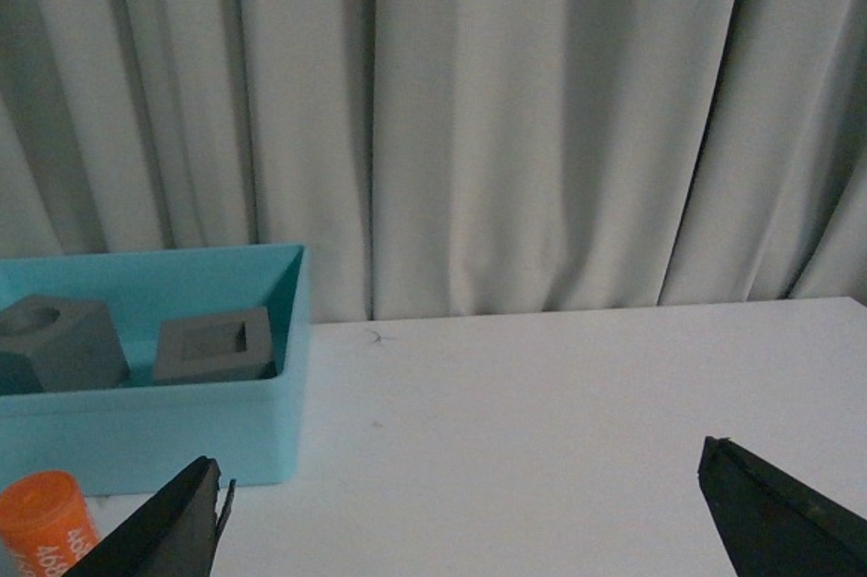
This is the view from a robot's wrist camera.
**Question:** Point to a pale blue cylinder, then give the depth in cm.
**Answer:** Not in view

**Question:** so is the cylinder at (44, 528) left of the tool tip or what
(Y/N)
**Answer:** Y

